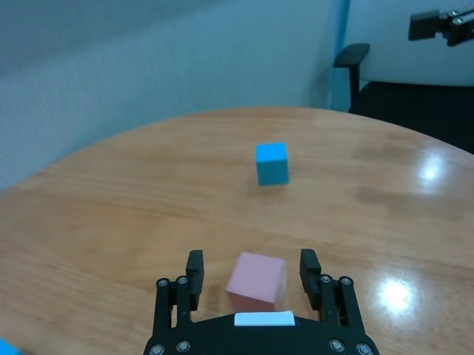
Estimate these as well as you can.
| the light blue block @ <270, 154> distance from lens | 28 cm |
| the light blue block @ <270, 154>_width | 3 cm |
